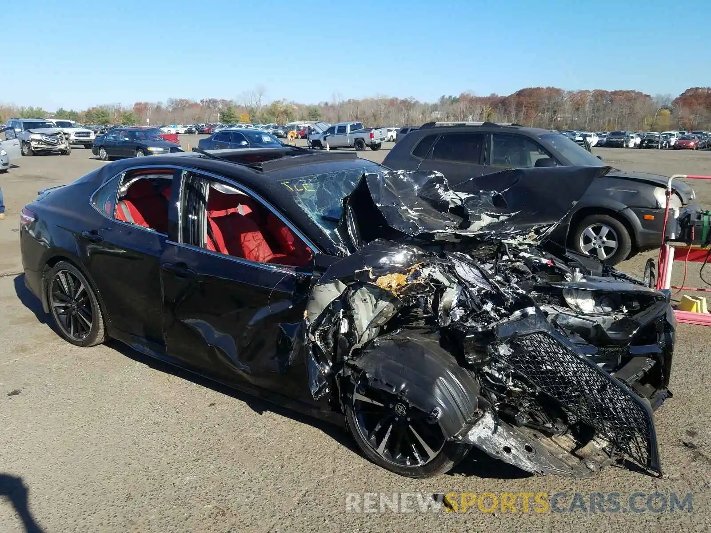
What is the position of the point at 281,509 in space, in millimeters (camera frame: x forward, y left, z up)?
(2850, 382, -1260)

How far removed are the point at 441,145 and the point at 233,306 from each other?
5630 mm

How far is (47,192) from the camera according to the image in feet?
16.9

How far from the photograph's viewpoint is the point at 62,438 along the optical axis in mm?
3510

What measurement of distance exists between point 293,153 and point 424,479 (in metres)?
2.66

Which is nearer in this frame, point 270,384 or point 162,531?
point 162,531

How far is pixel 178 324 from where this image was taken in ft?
12.4

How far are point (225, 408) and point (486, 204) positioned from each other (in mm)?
2397

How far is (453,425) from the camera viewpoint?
109 inches

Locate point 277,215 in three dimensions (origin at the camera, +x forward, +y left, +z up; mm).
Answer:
(3506, 498, 328)

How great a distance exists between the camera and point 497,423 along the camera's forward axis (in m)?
2.83

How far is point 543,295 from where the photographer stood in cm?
349

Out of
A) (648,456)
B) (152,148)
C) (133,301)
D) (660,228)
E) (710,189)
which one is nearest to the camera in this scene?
(648,456)

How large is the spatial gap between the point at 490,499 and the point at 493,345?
84 centimetres

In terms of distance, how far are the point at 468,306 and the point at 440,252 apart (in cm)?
44

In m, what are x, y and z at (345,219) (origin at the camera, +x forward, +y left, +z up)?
(3.43, 0.06, 0.29)

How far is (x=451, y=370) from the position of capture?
9.48 feet

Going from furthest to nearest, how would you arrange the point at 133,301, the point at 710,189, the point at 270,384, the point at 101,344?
the point at 710,189 → the point at 101,344 → the point at 133,301 → the point at 270,384

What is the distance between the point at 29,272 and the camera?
4.99 metres

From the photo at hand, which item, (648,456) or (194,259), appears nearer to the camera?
(648,456)

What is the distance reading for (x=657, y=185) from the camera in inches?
273

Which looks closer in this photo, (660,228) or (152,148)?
(660,228)

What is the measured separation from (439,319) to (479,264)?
0.62 m
